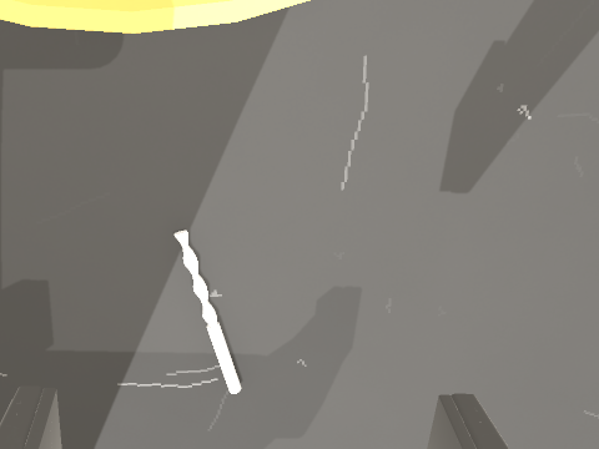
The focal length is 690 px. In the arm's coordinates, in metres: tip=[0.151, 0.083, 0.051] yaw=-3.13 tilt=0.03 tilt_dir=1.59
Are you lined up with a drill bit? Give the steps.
Drill bit: at (210, 316)
Where the gripper would land: (236, 277)
Offset right in the image ~ -0.007 m
Offset up in the image ~ -0.011 m
Image right, in the arm's axes = (cos(yaw), sin(yaw)) = (cos(-3.13), sin(-3.13)) = (-1.000, -0.012)
Image up, in the arm's axes = (-sin(yaw), cos(yaw)) = (0.012, -1.000)
Move = offset right * image right + offset up * image up = -0.007 * (-1.000, -0.012) + (-0.011) * (0.012, -1.000) = (0.007, 0.011) m
New position = tip + move = (0.151, 0.083) + (0.007, 0.011) = (0.158, 0.094) m
Distance to move = sqrt(0.007**2 + 0.011**2) = 0.013 m
Lined up (within 0.02 m)? 0.013 < 0.02, so yes
